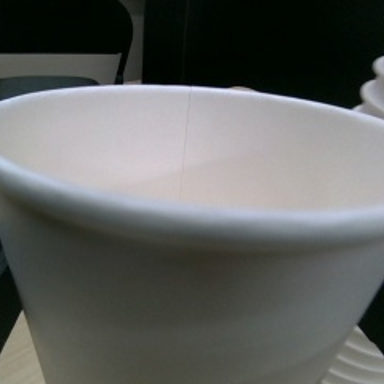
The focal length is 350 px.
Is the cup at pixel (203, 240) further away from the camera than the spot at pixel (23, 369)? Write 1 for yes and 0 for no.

0

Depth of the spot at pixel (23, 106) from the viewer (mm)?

Close to 72 mm.

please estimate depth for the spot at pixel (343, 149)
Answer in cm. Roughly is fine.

Approximately 9 cm.

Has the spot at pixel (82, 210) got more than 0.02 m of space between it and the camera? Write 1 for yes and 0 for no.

1

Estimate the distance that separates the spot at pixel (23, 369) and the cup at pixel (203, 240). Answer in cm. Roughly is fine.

Around 22 cm, point to point.

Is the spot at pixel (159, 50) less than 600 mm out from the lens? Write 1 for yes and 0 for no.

0

